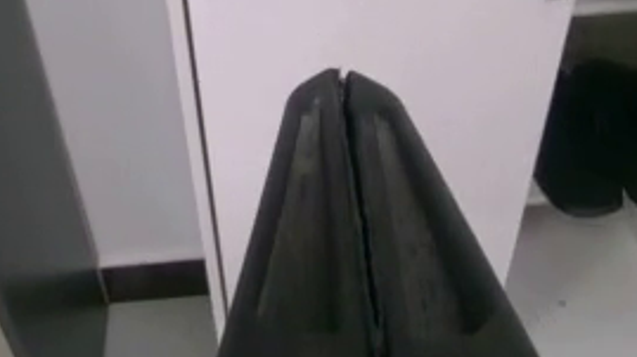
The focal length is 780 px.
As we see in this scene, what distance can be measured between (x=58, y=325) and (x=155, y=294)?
26.5 cm

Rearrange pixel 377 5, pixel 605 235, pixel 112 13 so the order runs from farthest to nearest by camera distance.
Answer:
pixel 605 235, pixel 112 13, pixel 377 5

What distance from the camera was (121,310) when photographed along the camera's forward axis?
110.0cm

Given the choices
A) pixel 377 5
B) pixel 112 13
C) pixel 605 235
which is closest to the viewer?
pixel 377 5

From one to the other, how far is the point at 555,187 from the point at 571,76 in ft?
0.51

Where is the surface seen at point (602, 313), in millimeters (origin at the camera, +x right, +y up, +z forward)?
(329, -156, 927)

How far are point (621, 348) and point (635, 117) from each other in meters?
0.27

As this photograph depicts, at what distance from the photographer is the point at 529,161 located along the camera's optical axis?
0.63 m

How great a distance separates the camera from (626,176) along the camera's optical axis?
75.8 cm

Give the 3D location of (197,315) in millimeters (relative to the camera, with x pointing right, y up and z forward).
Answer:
(-170, -192, 1090)

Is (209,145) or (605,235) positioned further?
(605,235)

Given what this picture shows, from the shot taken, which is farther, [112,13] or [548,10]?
[112,13]

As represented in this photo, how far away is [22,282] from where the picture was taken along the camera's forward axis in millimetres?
733

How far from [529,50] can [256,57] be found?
0.19m

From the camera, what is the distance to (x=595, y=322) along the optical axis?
918 mm

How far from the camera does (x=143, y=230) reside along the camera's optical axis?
1.03 meters

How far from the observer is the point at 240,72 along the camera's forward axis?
530mm

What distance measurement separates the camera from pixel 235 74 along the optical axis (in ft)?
1.74

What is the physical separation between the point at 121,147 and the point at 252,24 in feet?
1.56

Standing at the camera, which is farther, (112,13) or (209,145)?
(112,13)

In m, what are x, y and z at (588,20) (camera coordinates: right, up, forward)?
(0.308, 0.182, 0.892)

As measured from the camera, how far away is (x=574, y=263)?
3.192ft

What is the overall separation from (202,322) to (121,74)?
15.34 inches
